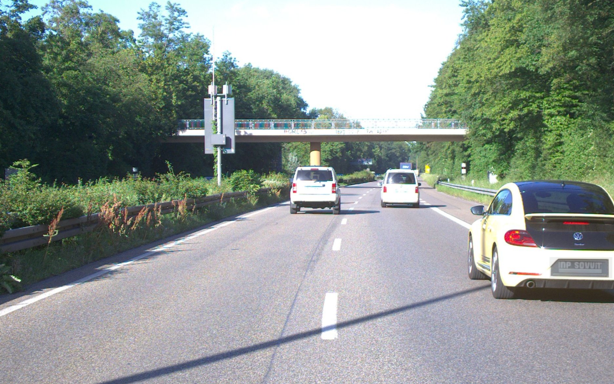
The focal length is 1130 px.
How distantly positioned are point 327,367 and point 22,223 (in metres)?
6.93

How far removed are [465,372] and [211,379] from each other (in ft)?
6.51

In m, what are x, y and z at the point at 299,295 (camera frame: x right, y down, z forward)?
(-0.10, 1.28, 14.08)

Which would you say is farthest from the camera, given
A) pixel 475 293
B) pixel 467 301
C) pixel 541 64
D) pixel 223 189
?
pixel 541 64

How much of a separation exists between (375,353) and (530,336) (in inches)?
71.2

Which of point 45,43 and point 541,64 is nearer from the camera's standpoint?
point 541,64

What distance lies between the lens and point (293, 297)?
45.3 ft

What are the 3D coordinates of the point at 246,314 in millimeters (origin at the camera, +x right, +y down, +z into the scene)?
(-653, 1305, 12087)

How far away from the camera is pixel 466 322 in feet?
38.5

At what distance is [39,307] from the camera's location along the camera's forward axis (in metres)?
12.3

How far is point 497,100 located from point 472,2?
25.2ft

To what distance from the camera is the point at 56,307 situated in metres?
12.3

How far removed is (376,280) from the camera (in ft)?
52.5

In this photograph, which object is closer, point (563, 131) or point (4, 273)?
point (4, 273)

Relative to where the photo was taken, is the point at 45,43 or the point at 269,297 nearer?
the point at 269,297

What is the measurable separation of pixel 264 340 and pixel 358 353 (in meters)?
1.03

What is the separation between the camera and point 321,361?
362 inches

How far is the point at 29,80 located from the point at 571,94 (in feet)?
94.6

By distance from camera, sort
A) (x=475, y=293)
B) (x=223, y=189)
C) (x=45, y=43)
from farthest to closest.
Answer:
1. (x=45, y=43)
2. (x=223, y=189)
3. (x=475, y=293)

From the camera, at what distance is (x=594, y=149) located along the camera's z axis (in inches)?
2062

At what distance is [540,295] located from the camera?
12.4 metres

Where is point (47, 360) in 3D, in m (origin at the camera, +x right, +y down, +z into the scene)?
(-2.08, 1.34, 9.01)

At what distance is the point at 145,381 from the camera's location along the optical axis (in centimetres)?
820
